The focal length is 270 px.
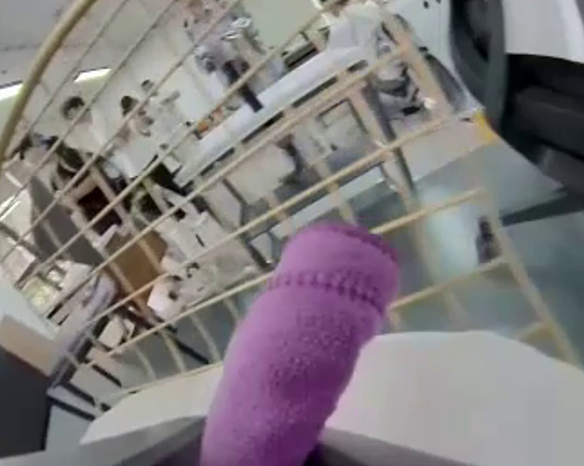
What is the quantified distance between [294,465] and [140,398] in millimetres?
232

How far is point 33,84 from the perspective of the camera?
0.167m

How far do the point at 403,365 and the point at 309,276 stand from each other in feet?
0.325

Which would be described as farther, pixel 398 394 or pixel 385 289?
pixel 398 394

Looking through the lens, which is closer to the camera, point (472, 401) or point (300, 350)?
point (300, 350)

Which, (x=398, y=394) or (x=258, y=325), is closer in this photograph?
(x=258, y=325)

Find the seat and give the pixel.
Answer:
[492,392]

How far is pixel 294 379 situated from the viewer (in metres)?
0.062

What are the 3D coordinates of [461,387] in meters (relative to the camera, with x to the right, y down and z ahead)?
(0.084, 0.068, 0.110)

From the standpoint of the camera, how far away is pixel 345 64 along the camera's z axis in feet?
2.474

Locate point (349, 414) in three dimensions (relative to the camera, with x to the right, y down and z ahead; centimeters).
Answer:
(3.5, 9.8, 13.2)

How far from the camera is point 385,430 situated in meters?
0.115

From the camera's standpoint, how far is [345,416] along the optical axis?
0.433ft

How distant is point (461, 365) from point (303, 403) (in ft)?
0.327

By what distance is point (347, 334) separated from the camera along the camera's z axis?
0.070m

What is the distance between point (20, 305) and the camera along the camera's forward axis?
234.0 cm

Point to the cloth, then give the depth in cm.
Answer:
[292, 374], 6.2 cm

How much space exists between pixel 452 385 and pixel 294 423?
0.098 meters

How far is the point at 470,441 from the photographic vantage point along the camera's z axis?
0.298 feet
